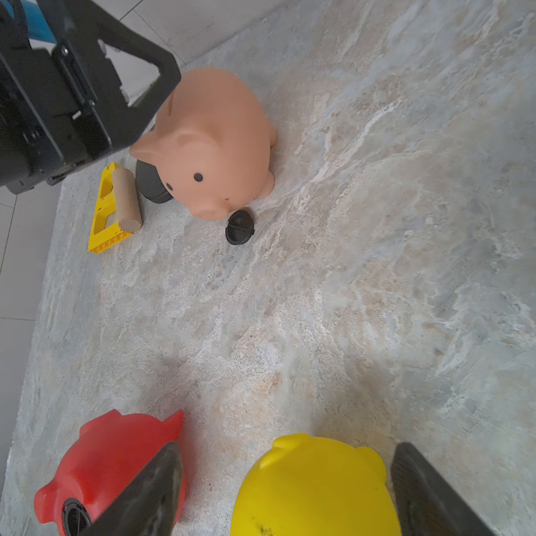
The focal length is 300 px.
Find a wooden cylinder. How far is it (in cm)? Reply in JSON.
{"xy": [127, 211], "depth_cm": 41.9}
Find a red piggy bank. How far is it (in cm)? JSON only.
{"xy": [119, 441], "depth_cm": 26.6}
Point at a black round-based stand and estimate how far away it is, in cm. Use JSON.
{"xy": [241, 224], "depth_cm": 31.5}
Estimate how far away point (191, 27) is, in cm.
41.1
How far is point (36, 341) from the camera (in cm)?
57.1
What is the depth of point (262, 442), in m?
0.271
